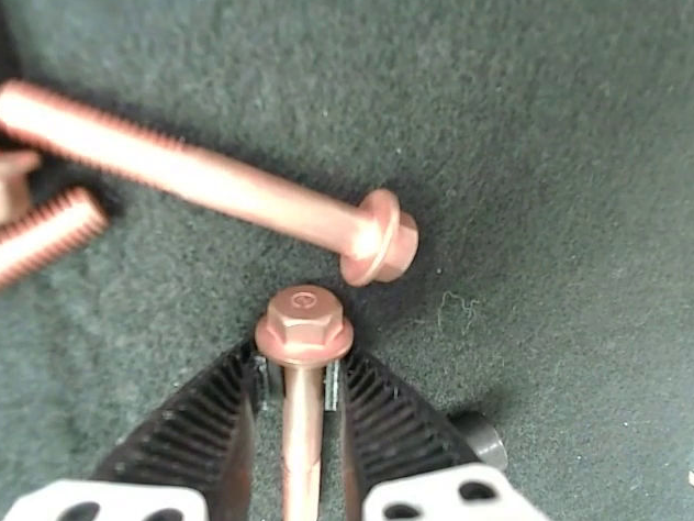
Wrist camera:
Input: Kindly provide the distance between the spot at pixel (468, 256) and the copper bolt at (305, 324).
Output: roughly 6.0 centimeters
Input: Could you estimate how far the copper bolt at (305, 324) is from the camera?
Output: roughly 11.3 centimeters
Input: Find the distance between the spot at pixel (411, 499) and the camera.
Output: roughly 7.6 centimeters
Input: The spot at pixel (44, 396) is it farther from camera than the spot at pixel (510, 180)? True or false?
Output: false
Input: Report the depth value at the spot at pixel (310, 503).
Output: roughly 15.4 centimeters
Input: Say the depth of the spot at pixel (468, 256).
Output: roughly 14.9 centimeters
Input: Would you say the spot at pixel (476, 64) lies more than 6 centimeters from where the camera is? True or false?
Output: true
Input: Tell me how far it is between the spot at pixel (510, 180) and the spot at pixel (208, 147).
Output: roughly 8.2 centimeters
